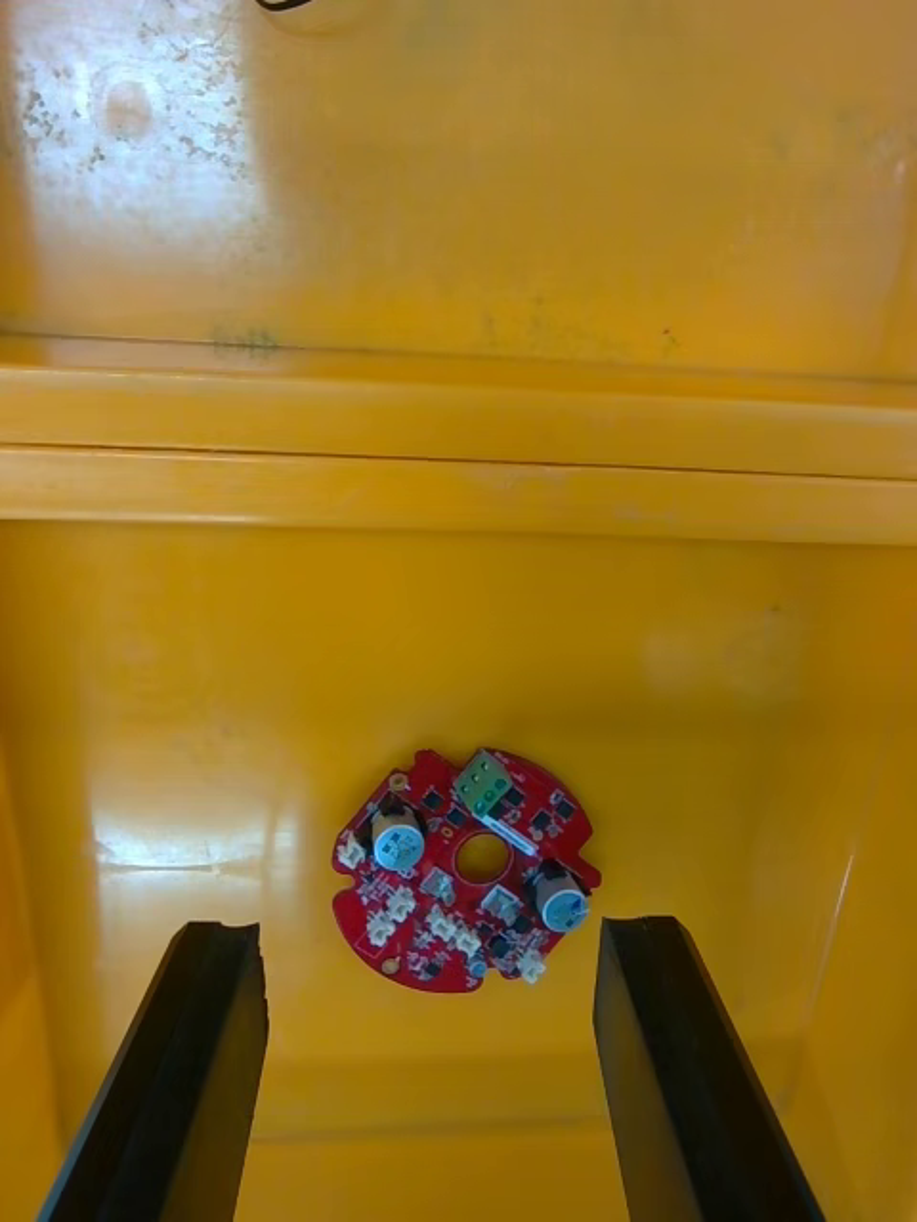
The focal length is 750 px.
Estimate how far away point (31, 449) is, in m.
0.149
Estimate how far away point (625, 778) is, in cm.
26.1
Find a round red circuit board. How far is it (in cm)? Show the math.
Location: (463, 871)
Edges: (383, 974), (545, 772)
Size in the image = sqrt((545 - 383)^2 + (974 - 772)^2) = 259 px
True size: about 9.0 cm
Depth = focal length * true size / size in the image = 750 * 9.0 / 259 = 26.1 cm
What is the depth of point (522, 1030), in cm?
29.5
